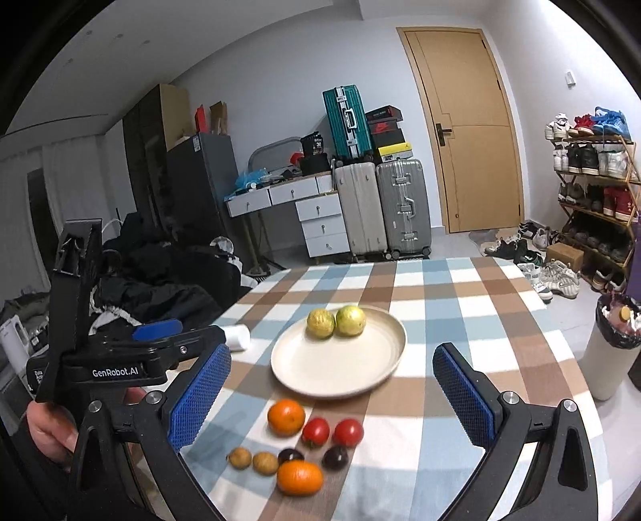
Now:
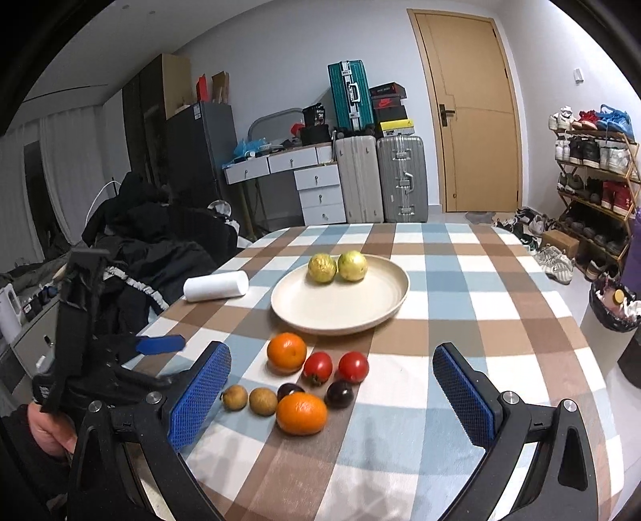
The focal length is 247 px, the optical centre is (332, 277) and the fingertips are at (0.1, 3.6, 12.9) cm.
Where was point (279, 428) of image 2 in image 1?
[280, 490]
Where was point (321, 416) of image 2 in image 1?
[317, 480]
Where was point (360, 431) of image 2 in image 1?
[355, 490]
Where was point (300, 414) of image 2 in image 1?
[297, 480]
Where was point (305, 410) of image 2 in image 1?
[301, 477]
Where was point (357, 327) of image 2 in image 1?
[354, 391]
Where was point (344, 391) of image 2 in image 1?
[339, 457]
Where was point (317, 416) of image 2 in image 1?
[314, 480]
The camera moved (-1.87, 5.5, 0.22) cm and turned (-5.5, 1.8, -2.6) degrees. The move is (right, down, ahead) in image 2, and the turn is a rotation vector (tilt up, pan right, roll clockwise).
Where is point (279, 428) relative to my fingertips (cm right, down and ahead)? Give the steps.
In image 1: (280, 490)
Lens distortion: too large to triangulate
Estimated depth ≈ 20.8 cm
Right of the camera ≈ -5.2 cm
Down from the camera ≈ 15.0 cm
Offset = (right, down, depth) - fingertips = (-5.2, 15.0, 20.8) - (0.1, 3.6, 12.9) = (-5.3, 11.4, 7.9) cm
Between the fingers? no
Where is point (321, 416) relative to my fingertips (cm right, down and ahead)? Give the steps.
In image 1: (317, 480)
Lens distortion: too large to triangulate
Estimated depth ≈ 19.0 cm
Right of the camera ≈ -0.9 cm
Down from the camera ≈ 12.0 cm
Offset = (right, down, depth) - fingertips = (-0.9, 12.0, 19.0) - (0.1, 3.6, 12.9) = (-1.0, 8.4, 6.1) cm
Between the fingers? no
